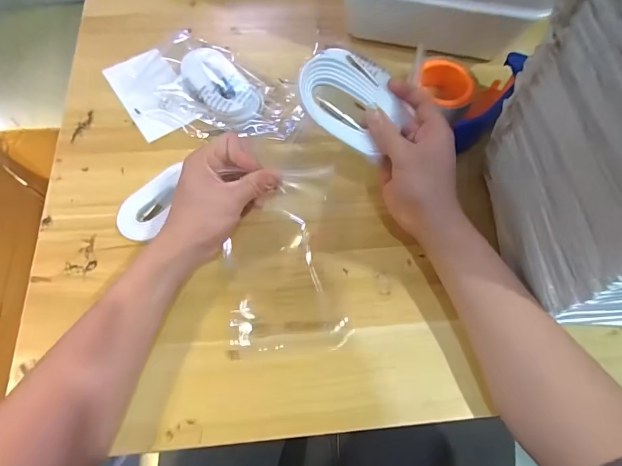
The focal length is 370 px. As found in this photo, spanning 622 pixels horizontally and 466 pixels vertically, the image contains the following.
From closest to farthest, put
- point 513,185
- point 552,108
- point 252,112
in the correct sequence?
point 552,108
point 513,185
point 252,112

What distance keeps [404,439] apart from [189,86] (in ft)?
1.678

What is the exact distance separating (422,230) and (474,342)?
0.113 m

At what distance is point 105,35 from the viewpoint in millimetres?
494

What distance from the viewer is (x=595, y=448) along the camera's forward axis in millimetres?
272

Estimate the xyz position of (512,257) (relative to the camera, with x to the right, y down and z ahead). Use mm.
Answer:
(205, 25, 375)

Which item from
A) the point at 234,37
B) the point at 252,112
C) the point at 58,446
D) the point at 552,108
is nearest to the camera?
the point at 58,446

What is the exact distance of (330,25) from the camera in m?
0.518

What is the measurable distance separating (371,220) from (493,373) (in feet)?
0.620

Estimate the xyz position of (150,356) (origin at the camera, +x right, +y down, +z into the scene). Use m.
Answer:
(-0.154, 0.118, 0.347)

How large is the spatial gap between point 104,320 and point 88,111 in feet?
0.945

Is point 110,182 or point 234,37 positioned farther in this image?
point 234,37

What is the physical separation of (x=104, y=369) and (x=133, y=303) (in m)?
0.055

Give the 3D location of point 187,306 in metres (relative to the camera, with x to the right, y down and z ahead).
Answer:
(-0.125, 0.074, 0.367)

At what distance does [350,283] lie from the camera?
1.250 ft

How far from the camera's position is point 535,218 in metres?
0.339

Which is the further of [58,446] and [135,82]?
[135,82]

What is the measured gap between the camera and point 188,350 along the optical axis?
34.9 centimetres

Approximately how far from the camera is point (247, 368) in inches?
13.53

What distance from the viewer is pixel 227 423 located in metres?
0.332

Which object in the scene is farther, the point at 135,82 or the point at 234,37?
the point at 234,37

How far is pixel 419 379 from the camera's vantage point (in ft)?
1.151

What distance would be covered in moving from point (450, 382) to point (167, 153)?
0.394 metres
